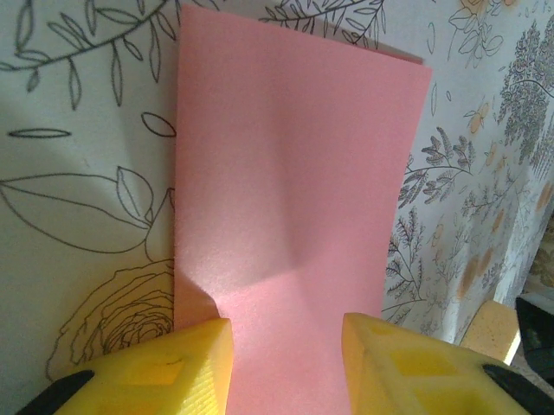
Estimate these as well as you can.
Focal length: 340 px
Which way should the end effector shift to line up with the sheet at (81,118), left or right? left
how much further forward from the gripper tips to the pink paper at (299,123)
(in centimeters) 1.8 cm
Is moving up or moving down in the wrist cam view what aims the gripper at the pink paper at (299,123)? up
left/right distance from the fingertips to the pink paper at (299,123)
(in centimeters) right 0.3 cm
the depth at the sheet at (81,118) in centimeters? 5.5 cm
